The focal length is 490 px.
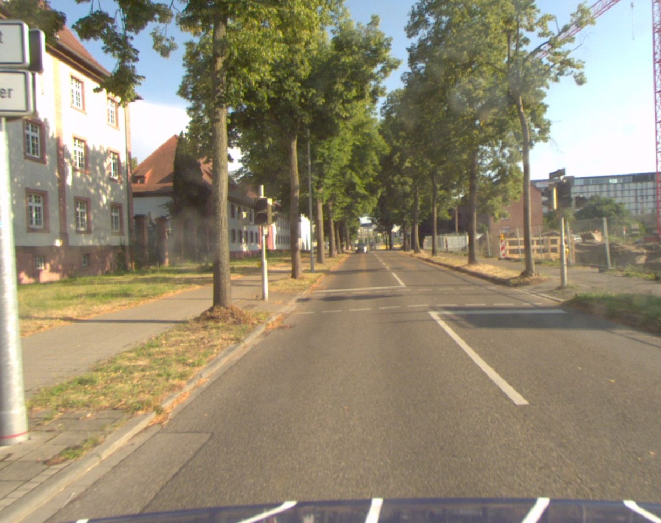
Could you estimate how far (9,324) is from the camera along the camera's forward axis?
433 inches

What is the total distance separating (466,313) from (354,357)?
15.2 ft

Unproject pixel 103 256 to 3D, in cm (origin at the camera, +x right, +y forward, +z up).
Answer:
(-1281, 2988, 32)

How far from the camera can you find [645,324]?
8159 mm

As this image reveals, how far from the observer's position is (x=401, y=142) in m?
36.3

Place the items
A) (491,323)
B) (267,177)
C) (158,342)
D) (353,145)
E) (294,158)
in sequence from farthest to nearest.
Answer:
1. (353,145)
2. (267,177)
3. (294,158)
4. (491,323)
5. (158,342)

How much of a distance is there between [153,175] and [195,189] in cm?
851

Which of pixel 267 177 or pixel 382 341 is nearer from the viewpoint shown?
pixel 382 341

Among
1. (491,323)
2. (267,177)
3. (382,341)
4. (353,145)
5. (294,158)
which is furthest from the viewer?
(353,145)

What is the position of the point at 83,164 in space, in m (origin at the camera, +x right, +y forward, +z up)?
(-13.12, 28.10, 5.27)

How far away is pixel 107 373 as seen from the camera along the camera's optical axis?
696cm

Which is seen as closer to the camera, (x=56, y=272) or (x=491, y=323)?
(x=491, y=323)

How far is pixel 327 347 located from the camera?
8477 mm

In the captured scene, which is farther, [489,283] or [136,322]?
[489,283]

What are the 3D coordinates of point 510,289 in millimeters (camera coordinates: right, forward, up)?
(5980, 15566, -904)

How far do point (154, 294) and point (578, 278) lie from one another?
14.0m

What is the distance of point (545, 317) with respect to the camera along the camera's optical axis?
10.2 m

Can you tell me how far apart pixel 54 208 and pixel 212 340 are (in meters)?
20.4

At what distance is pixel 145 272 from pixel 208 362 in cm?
2201

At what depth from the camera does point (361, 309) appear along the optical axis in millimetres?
12933

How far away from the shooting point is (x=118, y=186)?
3189 centimetres

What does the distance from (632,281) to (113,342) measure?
13844 mm

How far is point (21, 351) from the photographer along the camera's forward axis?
28.5 feet
